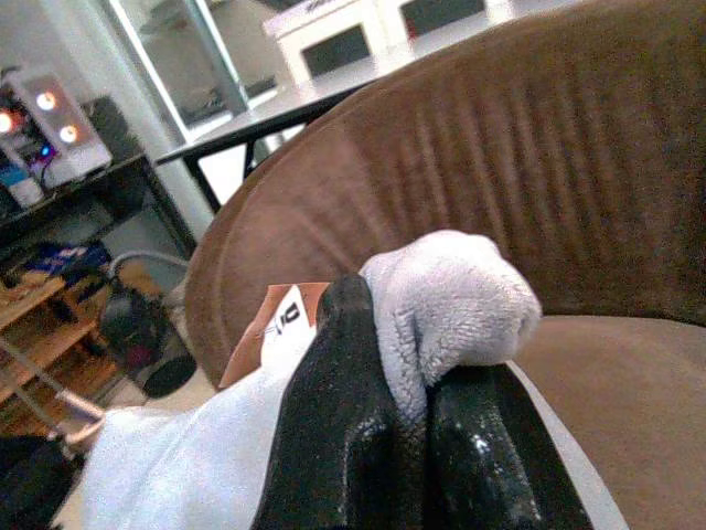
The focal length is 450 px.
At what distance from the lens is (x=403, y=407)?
0.198ft

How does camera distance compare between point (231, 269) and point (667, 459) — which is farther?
point (231, 269)

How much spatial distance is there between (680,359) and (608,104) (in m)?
0.290

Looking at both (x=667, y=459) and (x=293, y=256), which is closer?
(x=667, y=459)

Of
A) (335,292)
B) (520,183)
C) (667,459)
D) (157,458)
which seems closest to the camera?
(335,292)

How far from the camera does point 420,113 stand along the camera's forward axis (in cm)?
60.8

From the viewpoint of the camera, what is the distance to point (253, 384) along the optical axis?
4.56 inches

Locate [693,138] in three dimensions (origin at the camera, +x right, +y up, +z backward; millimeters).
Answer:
(346, 127, -453)

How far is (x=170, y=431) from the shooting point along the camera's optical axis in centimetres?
13.2

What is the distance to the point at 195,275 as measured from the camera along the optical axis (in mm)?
591

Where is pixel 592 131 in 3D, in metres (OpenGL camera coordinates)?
(0.276, 0.151, -0.512)

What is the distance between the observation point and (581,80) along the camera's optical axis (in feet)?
1.686

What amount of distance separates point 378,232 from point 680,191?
1.146 feet

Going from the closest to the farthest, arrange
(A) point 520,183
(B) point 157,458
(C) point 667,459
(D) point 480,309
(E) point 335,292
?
(D) point 480,309
(E) point 335,292
(B) point 157,458
(C) point 667,459
(A) point 520,183

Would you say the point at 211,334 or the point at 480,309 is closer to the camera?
the point at 480,309

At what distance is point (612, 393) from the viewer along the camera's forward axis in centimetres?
46.0

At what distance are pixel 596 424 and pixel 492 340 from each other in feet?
1.494

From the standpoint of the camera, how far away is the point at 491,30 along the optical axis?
593 mm

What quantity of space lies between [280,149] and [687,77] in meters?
0.497

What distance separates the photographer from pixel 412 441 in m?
0.061

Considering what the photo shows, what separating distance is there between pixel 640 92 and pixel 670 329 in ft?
0.903

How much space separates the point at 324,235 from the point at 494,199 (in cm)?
23.0

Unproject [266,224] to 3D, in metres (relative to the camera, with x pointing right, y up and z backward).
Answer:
(-0.117, 0.051, -0.600)
